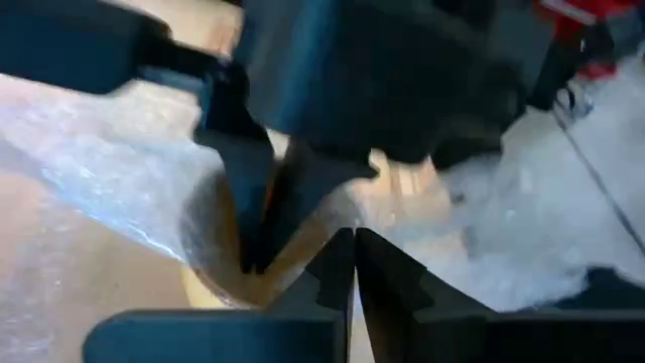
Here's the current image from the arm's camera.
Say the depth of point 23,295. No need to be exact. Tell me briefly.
Maybe 20 centimeters.
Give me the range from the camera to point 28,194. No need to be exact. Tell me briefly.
Around 23 centimeters.
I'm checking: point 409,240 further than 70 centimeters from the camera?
no
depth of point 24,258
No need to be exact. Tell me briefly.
Approximately 21 centimeters.
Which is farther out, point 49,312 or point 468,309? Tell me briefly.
Point 49,312 is the farther one.
